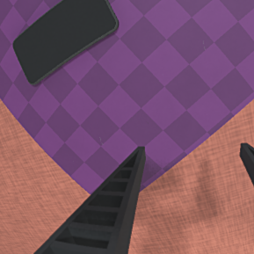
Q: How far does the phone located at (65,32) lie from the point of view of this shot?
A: The estimated depth of the phone located at (65,32) from the camera is 23.7 cm.
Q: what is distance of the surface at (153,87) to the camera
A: The camera is separated from the surface at (153,87) by 24.6 cm.
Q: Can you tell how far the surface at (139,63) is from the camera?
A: Along the camera's viewing axis, the surface at (139,63) is 24.0 cm out.
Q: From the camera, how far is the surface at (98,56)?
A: The camera sees the surface at (98,56) at a depth of 24.7 cm.
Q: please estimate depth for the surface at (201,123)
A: Along the camera's viewing axis, the surface at (201,123) is 24.8 cm out.
